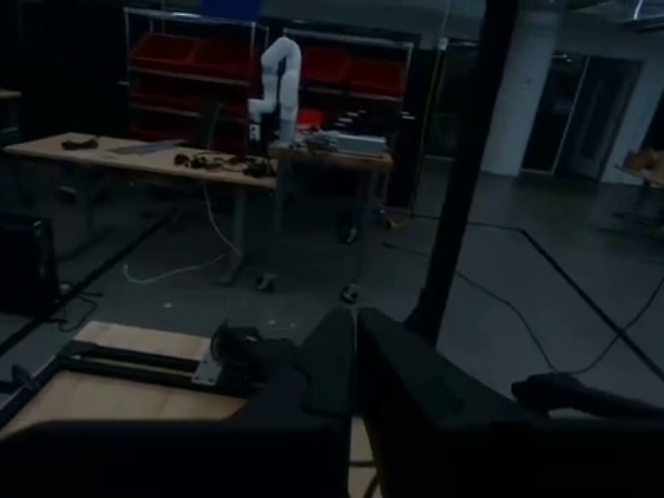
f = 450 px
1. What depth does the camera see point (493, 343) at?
9.7 feet, roughly.
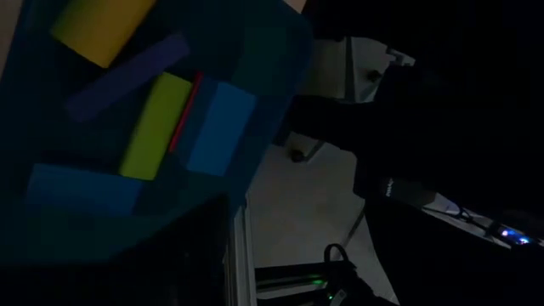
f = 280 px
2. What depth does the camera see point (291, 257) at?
5.1 feet, roughly.
